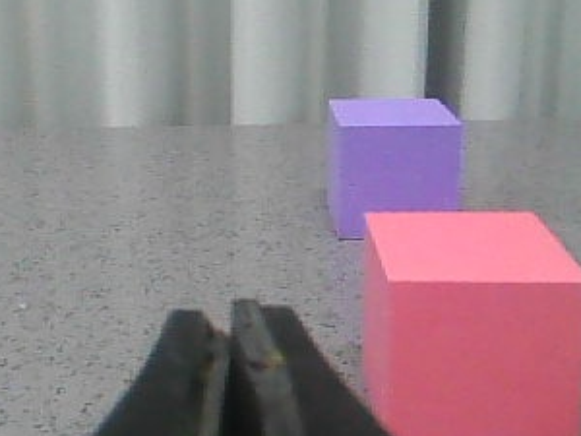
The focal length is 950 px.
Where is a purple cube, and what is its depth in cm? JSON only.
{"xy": [394, 148], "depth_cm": 47.1}
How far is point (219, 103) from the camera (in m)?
0.745
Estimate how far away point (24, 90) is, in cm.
74.9
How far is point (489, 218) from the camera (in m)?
0.333
